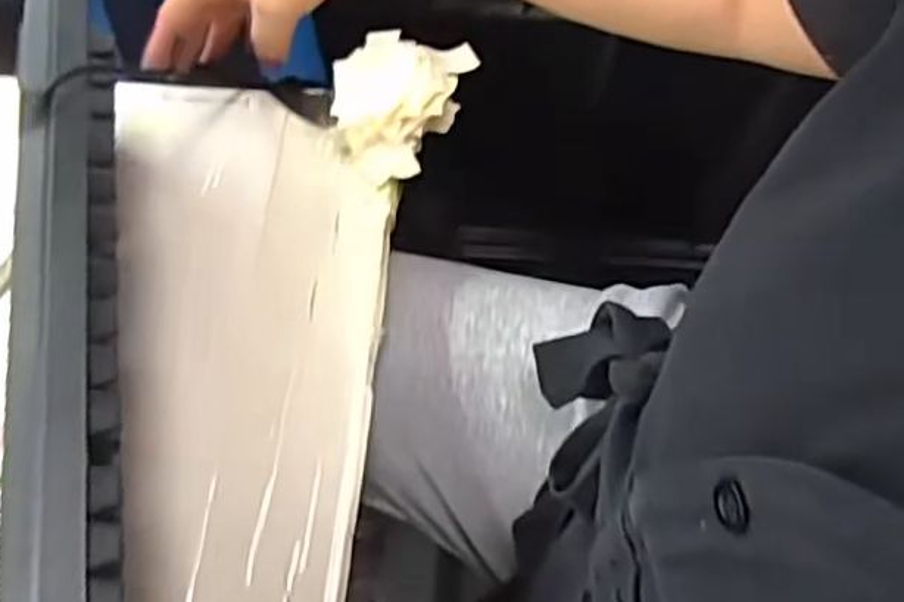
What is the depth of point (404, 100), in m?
0.480
